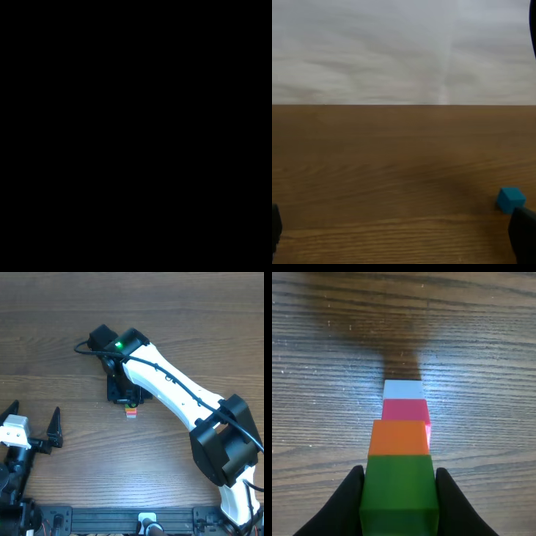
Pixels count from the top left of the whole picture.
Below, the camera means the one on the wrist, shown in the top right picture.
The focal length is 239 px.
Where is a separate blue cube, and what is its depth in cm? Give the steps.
Position in the image: (512, 198)
Edge pixels: (498, 206), (521, 192)
Size in the image = sqrt((521 - 498)^2 + (206 - 192)^2) = 27 px
Actual size: about 3.8 cm
Distance from the camera = focal length * actual size / size in the image = 239 * 3.8 / 27 = 33.6 cm
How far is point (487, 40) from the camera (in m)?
0.607
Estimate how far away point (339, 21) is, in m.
0.535
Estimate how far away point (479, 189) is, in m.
0.377
